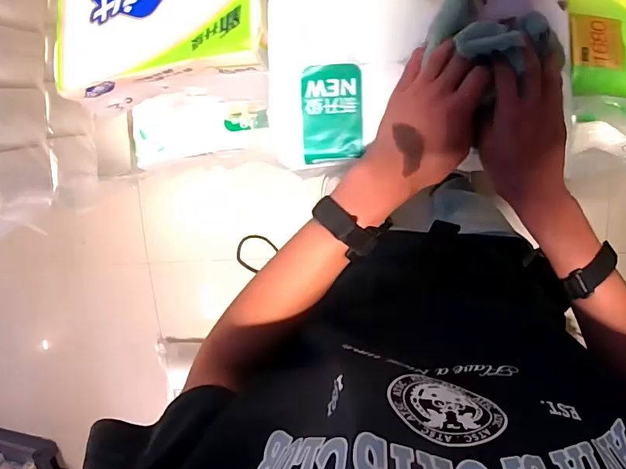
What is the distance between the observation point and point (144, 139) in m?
0.905

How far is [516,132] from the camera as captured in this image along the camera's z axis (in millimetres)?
398

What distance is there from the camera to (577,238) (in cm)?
38.4

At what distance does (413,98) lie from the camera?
0.417 m

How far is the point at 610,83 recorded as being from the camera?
42.9 centimetres

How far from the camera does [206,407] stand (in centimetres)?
33.8

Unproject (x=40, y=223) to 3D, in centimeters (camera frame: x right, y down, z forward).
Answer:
(-41.0, -2.8, 63.1)

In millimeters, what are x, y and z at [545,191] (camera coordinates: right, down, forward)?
(209, -44, 395)

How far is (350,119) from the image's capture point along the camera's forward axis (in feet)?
1.536

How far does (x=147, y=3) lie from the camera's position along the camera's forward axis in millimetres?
452

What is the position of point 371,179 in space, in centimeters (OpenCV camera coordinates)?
(5.0, -4.8, 40.9)

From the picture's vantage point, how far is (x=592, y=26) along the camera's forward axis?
0.416m
